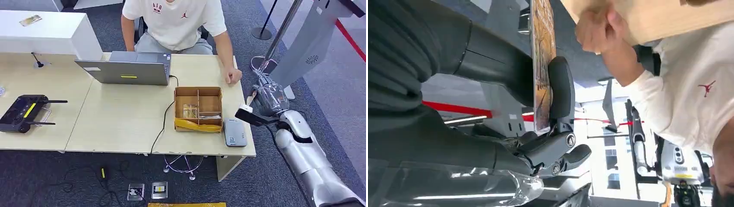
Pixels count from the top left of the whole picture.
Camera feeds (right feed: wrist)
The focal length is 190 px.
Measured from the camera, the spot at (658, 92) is 28 inches away.
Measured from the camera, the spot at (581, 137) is 214 inches away.
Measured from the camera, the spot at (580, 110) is 228 inches away.
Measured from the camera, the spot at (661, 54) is 32 inches away.
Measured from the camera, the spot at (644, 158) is 66 inches away.
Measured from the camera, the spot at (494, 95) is 44 inches away.
